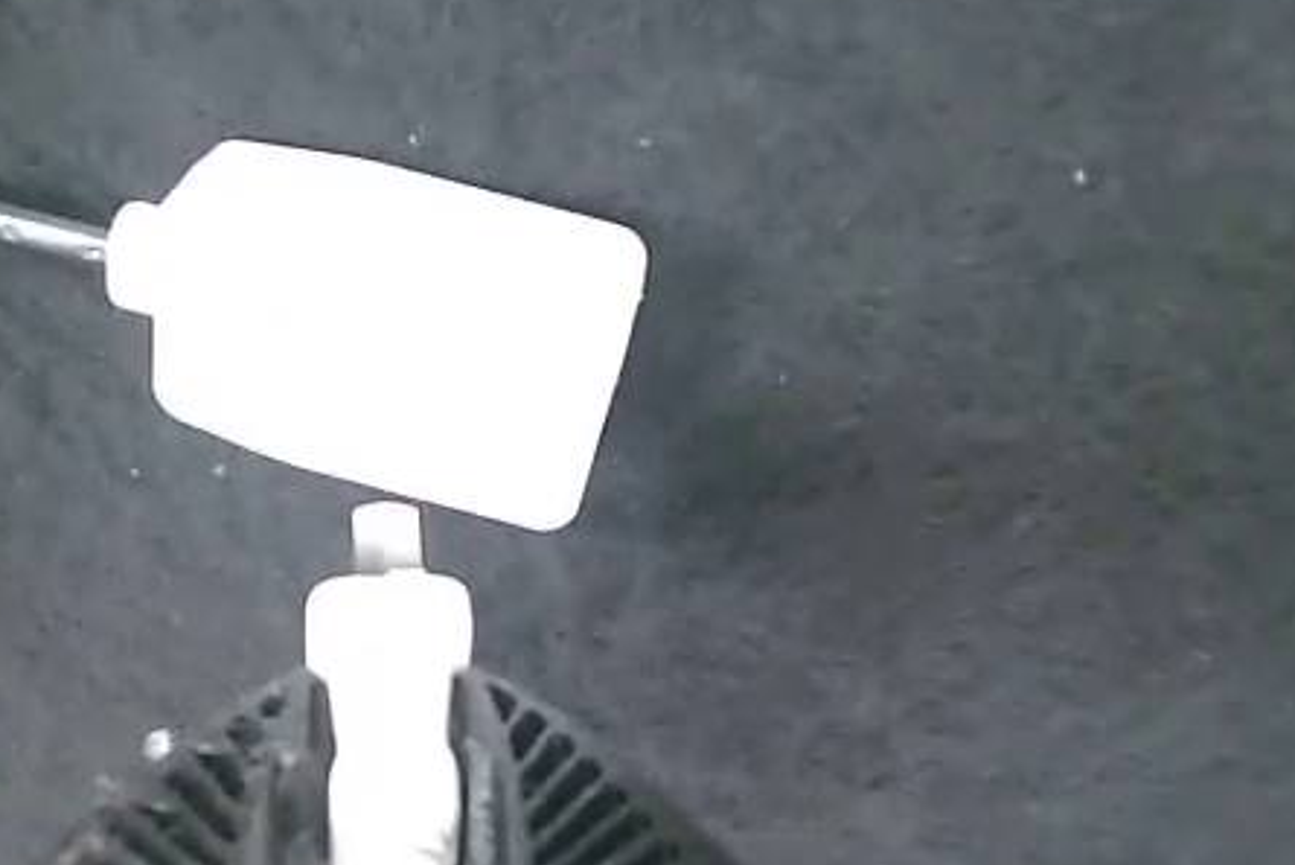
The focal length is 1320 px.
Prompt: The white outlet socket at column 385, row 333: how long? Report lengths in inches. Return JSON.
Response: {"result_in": 2.2}

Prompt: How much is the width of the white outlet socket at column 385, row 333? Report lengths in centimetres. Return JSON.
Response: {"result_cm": 3.4}

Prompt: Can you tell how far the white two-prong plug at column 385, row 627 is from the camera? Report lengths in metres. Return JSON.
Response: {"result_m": 0.132}

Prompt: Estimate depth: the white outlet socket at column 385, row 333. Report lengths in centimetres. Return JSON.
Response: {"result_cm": 13.6}

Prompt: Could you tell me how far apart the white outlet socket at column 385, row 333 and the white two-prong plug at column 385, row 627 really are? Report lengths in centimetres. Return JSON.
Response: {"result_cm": 3.0}

